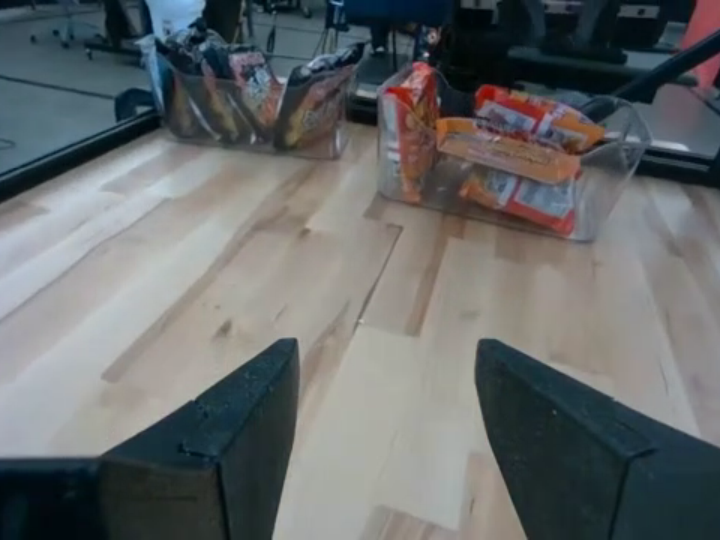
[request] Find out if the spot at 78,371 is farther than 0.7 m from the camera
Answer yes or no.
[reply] No
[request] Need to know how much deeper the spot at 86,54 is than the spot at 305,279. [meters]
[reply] Roughly 3.684 m
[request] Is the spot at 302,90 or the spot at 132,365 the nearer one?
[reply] The spot at 132,365
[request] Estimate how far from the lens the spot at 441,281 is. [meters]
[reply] Roughly 0.402 m
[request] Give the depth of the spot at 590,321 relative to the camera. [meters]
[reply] Roughly 0.375 m
